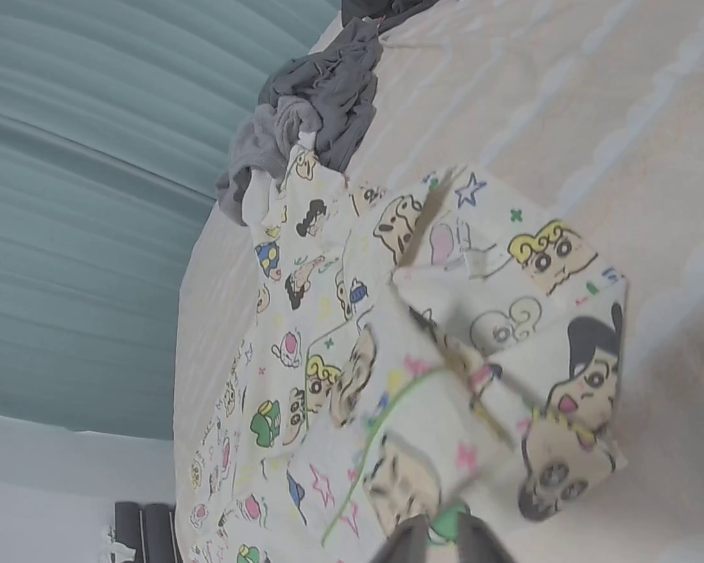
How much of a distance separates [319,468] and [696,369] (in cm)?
19.0

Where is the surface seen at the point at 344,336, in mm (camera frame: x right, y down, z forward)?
(-6, 40, 245)

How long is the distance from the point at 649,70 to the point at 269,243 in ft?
1.267

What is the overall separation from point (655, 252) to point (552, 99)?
0.129 meters

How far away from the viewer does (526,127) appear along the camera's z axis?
18.7cm

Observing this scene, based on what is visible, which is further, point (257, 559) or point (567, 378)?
point (257, 559)

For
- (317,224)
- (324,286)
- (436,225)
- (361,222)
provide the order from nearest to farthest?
(436,225), (361,222), (324,286), (317,224)

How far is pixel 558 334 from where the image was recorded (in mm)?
113

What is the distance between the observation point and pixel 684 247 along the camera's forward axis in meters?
0.092

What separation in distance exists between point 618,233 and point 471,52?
24.2 centimetres

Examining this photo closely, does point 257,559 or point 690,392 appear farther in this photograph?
point 257,559

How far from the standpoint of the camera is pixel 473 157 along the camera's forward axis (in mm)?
217

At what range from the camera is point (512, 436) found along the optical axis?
0.100m

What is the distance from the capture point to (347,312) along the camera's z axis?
26.6 centimetres

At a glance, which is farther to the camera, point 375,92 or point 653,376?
point 375,92

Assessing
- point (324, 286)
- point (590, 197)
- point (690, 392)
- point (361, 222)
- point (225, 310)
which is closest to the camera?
point (690, 392)

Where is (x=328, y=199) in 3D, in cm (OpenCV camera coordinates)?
(-2.6, -8.7, 36.0)

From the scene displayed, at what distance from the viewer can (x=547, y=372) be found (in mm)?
110

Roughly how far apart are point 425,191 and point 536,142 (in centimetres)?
7.5

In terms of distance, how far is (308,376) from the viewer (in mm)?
239

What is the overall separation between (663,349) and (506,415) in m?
0.068

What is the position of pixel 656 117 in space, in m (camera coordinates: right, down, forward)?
(0.143, -0.092, 0.116)

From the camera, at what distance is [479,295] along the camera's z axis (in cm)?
16.3
